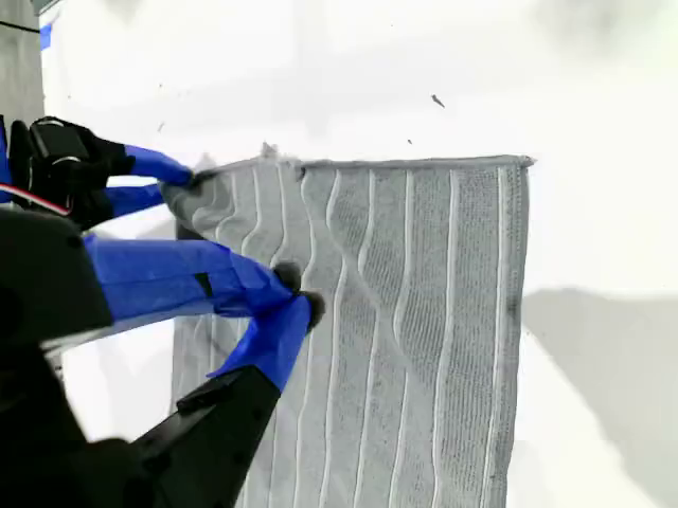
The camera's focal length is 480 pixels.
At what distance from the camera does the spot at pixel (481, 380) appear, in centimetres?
21.7 centimetres from the camera.
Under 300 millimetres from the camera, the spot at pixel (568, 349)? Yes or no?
yes
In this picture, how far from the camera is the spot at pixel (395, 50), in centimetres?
I'd say 22.8 centimetres.
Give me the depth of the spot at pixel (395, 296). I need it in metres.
Maybe 0.244 metres.
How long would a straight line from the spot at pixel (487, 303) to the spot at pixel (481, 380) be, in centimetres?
The distance is about 3.6 centimetres.
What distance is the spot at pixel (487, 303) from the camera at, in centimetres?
21.2 centimetres.
